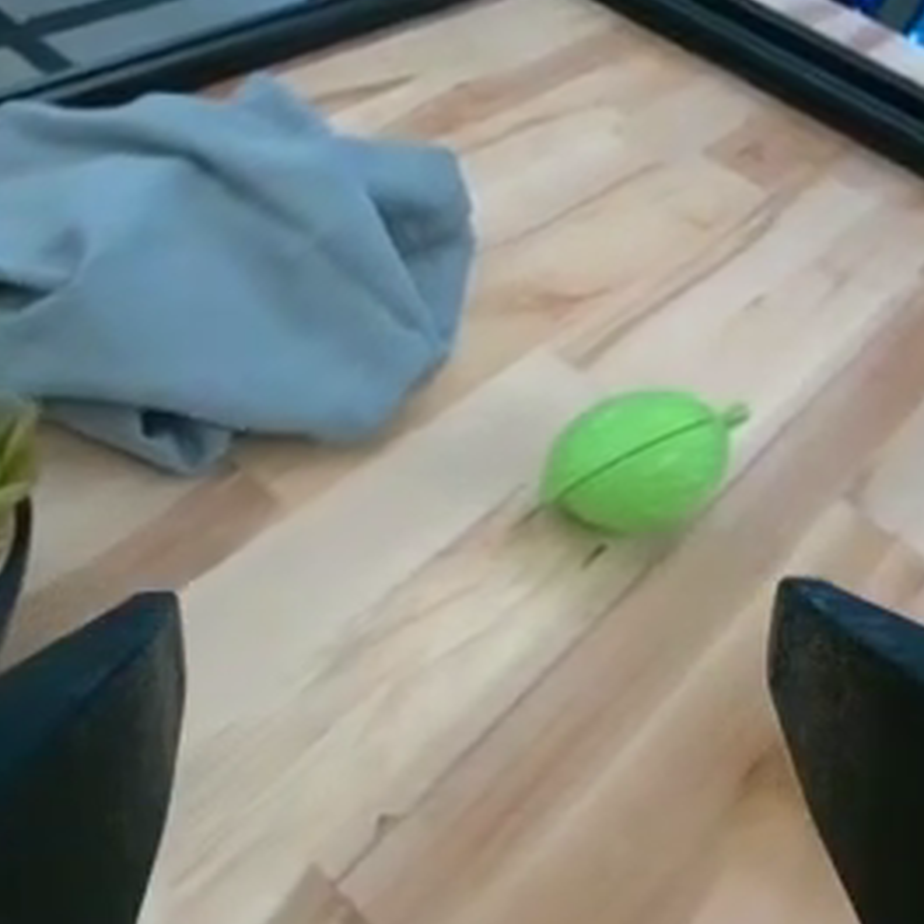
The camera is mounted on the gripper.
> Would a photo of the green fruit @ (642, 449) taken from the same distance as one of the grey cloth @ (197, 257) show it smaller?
yes
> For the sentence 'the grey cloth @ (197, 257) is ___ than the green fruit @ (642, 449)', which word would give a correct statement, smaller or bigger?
bigger
